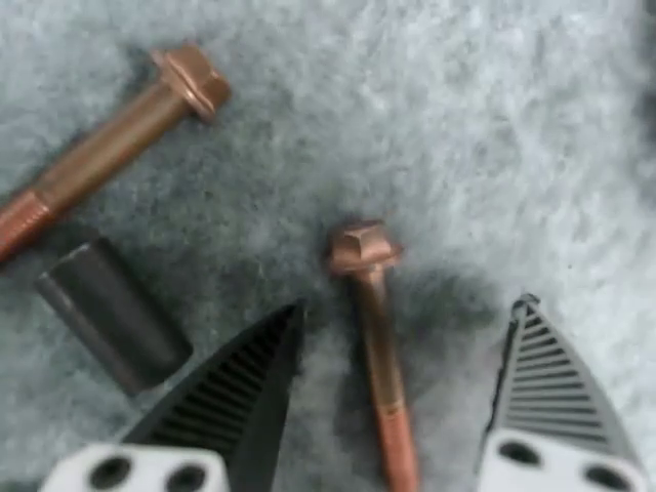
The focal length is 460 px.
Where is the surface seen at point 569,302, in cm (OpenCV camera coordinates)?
(6.6, 1.5, 12.6)

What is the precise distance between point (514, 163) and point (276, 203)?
0.063m

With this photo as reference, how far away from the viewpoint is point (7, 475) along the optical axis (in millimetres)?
111

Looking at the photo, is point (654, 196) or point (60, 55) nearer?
point (60, 55)

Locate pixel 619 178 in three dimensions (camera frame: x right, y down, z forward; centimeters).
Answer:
(7.9, -1.8, 12.5)

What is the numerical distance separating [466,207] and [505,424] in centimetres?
5.9

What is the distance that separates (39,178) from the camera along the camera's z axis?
0.099 metres

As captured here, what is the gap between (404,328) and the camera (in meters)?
0.121

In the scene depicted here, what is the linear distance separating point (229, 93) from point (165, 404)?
0.221 ft

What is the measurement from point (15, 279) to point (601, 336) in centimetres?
15.0

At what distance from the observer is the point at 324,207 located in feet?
0.377

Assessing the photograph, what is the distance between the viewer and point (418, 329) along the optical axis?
122mm

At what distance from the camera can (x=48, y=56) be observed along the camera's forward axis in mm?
106

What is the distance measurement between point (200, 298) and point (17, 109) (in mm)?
60

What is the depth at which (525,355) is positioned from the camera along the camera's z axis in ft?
0.324

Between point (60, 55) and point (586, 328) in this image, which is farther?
point (586, 328)

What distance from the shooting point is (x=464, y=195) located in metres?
0.120

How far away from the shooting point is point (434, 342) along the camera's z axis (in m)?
0.122

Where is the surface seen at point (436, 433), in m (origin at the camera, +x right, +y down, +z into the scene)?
(0.029, 0.051, 0.126)

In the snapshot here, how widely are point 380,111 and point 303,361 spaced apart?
66 millimetres

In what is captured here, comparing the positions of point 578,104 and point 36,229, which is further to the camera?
point 578,104
